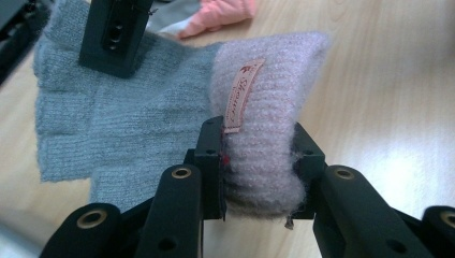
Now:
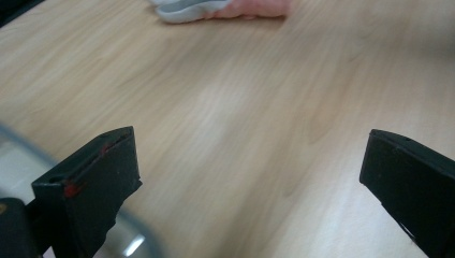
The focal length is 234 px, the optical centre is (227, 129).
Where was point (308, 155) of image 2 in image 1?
hidden
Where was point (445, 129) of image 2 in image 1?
[442, 102]
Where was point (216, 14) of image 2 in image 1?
[181, 34]
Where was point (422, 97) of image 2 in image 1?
[410, 71]
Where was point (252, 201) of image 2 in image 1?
[251, 227]
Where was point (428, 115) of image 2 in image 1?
[421, 91]
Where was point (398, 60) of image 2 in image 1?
[378, 35]
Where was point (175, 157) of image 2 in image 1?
hidden
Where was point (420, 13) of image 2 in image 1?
out of view
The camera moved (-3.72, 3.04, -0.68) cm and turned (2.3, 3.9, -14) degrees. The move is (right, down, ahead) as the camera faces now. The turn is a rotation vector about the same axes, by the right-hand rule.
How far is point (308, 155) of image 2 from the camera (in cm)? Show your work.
Same point in image 1: hidden, so can't triangulate
Estimated depth: about 22.3 cm
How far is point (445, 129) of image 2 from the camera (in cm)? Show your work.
Same point in image 1: (442, 102)
Lens distortion: small
Corrected for the turn = (442, 102) rotated by (-2.3, -3.9, 14) degrees = (414, 161)
Disparity in y = 161 - 129 = 32 px
Pixels from centre = 161 - 129 = 32 px
Depth = (focal length * move down - pixels from centre * move ahead) / disparity = (234 * 3.04 - 32 * (-0.68)) / 32 = (711.36 - (-21.76)) / 32 = 733.12 / 32 = 22.9 cm
